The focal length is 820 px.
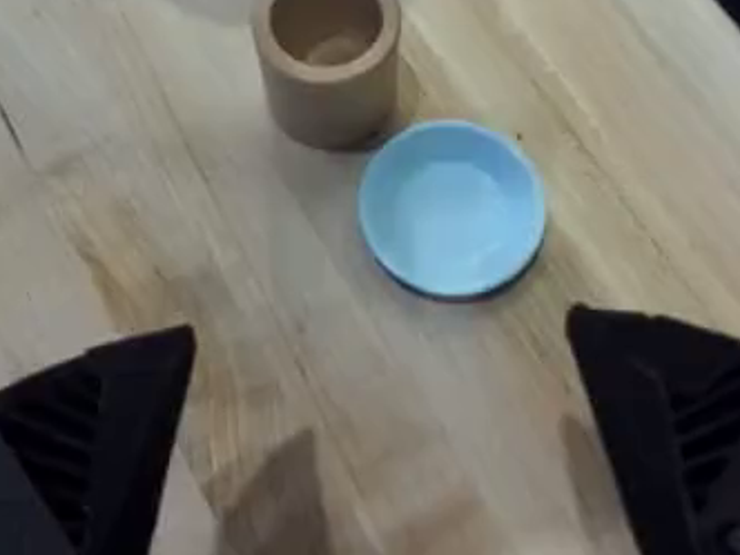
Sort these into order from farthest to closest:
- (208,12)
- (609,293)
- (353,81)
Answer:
(208,12) → (609,293) → (353,81)

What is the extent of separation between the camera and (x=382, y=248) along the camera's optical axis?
0.339m

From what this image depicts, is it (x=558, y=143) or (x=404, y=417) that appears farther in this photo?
(x=558, y=143)

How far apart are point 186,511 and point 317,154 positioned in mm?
159

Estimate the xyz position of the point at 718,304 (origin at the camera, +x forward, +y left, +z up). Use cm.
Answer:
(34.5, -14.8, -1.1)

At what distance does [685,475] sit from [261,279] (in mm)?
238

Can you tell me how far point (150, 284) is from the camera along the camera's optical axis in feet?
1.126

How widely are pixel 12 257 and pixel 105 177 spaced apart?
51 mm

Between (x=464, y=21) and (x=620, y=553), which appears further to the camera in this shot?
(x=464, y=21)

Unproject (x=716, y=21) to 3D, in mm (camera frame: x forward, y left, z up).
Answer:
(384, -165, 122)

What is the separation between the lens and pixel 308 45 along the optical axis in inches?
13.99

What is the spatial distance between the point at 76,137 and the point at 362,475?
0.193m

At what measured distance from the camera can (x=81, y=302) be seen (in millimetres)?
341

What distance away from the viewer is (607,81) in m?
0.374

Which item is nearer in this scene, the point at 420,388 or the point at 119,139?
the point at 420,388

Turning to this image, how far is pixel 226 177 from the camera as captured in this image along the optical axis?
35.7 cm

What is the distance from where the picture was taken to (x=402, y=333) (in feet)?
1.114

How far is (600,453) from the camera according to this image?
1.073 ft

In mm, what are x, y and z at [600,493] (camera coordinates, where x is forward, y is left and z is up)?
(323, -91, -85)

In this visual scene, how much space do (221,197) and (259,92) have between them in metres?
0.054

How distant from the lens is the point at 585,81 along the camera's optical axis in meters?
0.374

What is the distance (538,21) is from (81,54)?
0.700 ft

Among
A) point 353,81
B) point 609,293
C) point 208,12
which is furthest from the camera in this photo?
point 208,12
